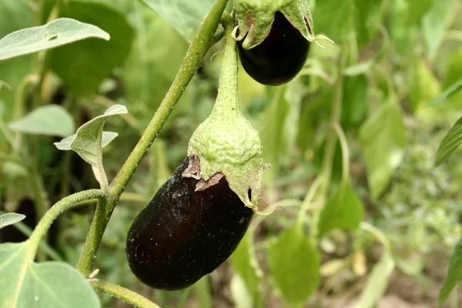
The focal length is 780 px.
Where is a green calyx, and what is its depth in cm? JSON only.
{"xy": [228, 139], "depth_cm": 44.6}
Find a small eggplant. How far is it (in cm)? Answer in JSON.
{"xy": [202, 195], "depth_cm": 44.1}
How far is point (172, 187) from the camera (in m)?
0.451
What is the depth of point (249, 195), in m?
0.449
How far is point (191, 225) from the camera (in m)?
0.443
